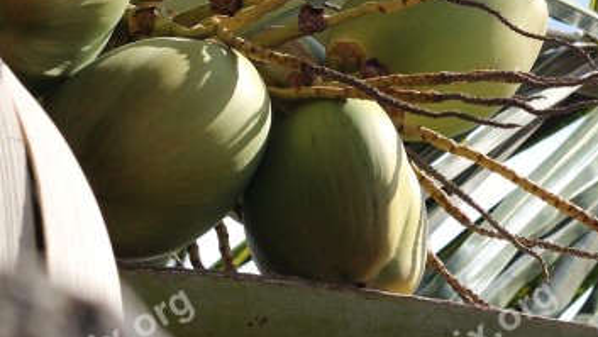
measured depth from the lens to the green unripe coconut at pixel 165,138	1.95m
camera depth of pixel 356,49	2.15m
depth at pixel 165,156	1.95m
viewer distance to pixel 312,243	2.03m
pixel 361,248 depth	2.02m
